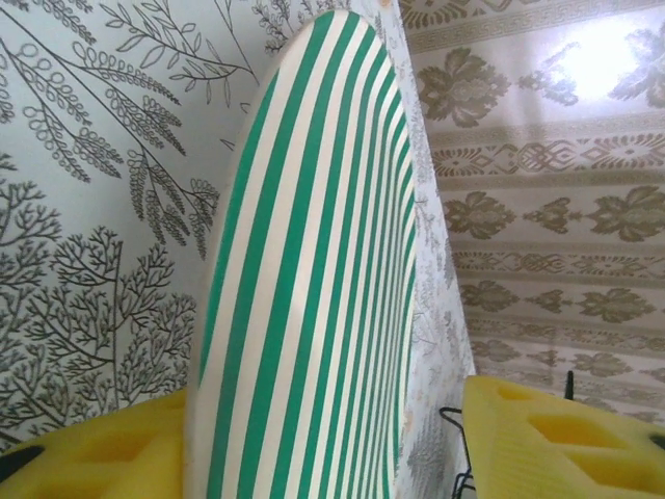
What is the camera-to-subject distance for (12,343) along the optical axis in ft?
0.266

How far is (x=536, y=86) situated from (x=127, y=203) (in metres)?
0.311

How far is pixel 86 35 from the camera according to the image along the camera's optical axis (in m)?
0.091

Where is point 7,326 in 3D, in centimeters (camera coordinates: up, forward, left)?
(-1.5, 8.0, 6.6)

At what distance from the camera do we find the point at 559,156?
342 mm

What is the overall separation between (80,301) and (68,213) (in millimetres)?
20

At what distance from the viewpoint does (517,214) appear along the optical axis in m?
0.403

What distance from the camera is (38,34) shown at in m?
0.083

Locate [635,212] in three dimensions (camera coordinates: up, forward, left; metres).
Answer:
(0.033, 0.357, -0.267)

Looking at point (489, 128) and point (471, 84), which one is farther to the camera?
point (489, 128)

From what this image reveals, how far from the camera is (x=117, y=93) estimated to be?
3.85 inches

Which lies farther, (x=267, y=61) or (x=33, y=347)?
(x=267, y=61)

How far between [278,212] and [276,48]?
101 mm

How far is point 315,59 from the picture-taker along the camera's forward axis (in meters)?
0.088

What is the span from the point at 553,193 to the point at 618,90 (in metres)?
0.104

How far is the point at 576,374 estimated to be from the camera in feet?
1.921

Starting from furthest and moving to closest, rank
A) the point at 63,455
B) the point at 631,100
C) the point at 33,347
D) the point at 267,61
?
the point at 631,100, the point at 267,61, the point at 33,347, the point at 63,455
